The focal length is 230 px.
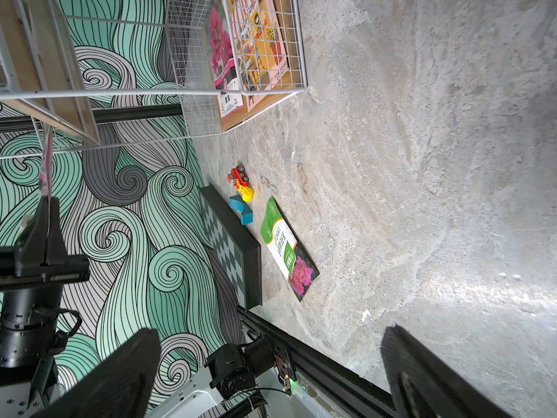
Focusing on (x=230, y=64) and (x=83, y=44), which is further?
(x=83, y=44)

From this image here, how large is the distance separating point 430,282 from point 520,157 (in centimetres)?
10.5

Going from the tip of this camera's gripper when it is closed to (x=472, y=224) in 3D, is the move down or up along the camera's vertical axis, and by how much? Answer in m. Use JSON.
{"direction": "up", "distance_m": 0.040}

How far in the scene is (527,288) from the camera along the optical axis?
151mm

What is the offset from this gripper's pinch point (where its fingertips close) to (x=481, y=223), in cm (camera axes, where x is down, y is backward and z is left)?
(-4.1, -6.5, -13.7)

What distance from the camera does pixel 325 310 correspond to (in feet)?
1.14

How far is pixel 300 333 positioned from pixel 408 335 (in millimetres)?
391

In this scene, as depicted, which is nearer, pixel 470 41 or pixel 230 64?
pixel 470 41

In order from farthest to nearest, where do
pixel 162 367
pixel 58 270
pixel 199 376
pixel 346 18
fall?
pixel 162 367
pixel 199 376
pixel 58 270
pixel 346 18

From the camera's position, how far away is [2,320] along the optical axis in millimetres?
274

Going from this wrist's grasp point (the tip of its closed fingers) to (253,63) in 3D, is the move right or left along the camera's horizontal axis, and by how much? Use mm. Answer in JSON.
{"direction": "left", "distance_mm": 29}

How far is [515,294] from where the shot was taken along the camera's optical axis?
0.16 metres

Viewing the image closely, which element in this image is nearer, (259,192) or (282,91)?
(282,91)

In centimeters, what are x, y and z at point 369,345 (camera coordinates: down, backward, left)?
(15.0, -28.4, -10.6)

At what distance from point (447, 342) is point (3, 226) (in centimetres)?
99.6

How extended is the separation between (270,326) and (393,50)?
1.776 feet

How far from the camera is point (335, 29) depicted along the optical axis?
21.4 cm

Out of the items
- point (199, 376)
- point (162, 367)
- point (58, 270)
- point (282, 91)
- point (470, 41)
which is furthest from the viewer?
point (162, 367)

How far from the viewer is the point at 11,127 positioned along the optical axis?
638 mm

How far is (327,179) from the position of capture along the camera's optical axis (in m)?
0.27

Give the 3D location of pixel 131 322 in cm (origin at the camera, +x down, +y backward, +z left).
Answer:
(32.8, -70.8, 46.0)

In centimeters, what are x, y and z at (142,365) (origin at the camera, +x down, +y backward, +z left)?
(5.0, -7.9, 4.7)

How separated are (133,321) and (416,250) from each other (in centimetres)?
81.8

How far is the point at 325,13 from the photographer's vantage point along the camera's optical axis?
0.22 meters

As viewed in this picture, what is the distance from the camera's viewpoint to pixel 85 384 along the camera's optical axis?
0.06 metres

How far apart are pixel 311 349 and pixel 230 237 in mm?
265

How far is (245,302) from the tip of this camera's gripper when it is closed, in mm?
499
